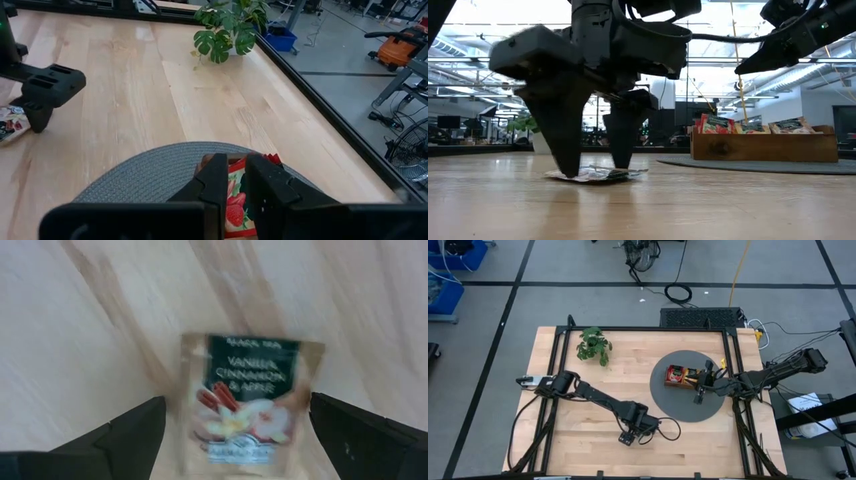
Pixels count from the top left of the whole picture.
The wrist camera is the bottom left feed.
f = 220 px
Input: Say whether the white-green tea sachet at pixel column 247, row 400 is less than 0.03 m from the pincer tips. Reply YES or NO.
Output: YES
